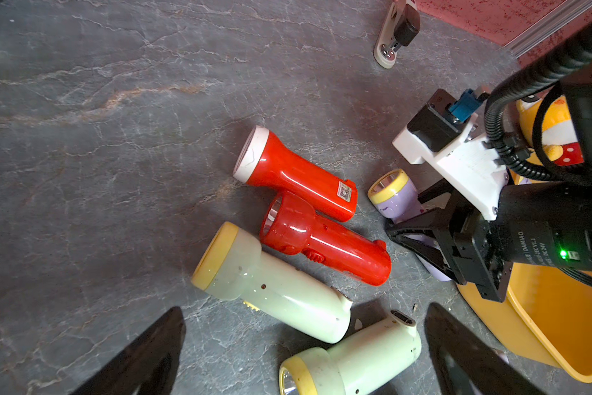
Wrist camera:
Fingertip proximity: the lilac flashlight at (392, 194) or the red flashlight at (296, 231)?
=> red flashlight
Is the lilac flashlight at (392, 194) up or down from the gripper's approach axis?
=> down
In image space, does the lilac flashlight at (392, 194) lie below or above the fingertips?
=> above
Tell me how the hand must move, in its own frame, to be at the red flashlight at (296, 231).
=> 0.006 m left; 0.030 m down; 0.088 m forward
